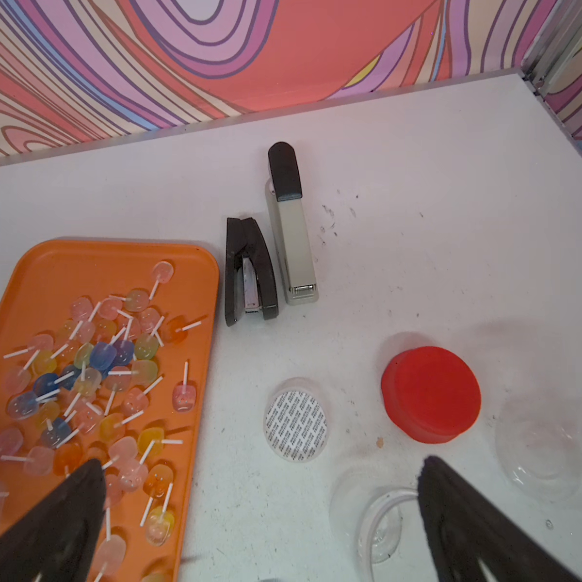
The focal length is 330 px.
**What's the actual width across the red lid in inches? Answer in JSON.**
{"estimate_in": 3}

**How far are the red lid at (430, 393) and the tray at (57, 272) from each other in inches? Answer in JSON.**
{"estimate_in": 15}

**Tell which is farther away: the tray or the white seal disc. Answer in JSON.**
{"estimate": "tray"}

